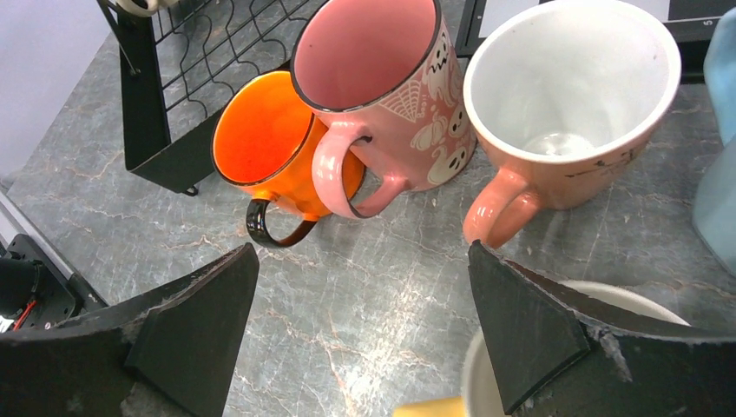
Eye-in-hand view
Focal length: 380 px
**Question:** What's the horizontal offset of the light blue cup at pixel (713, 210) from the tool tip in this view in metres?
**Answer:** 0.157 meters to the right, roughly.

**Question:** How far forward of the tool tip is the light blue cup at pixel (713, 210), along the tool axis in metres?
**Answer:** Roughly 0.024 meters.

